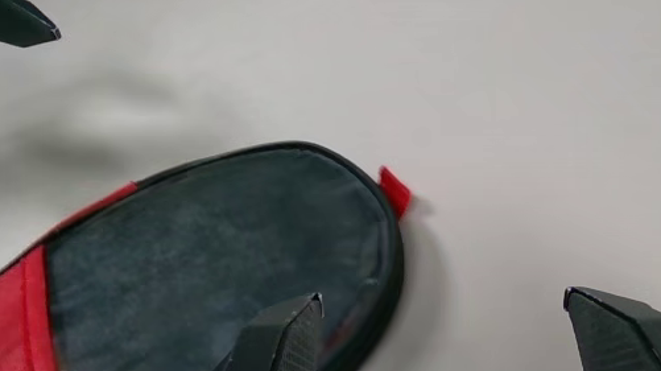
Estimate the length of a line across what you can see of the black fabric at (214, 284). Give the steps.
Physical size ≈ 15.4 cm
Opposite edges: (56, 351), (385, 212)
Size in pixels = √((385 − 56)² + (351 − 212)²) = 357 px
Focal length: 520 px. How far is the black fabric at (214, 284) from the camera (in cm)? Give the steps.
Distance from the camera = focal length × physical size ÷ size in pixels = 520 × 15.4 ÷ 357 = 22.4 cm
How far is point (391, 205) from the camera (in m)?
0.258
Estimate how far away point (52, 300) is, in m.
0.238
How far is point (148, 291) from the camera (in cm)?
23.4
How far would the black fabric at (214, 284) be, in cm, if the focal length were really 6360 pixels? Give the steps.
Distance from the camera = focal length × physical size ÷ size in pixels = 6360 × 15.4 ÷ 357 = 274.4 cm
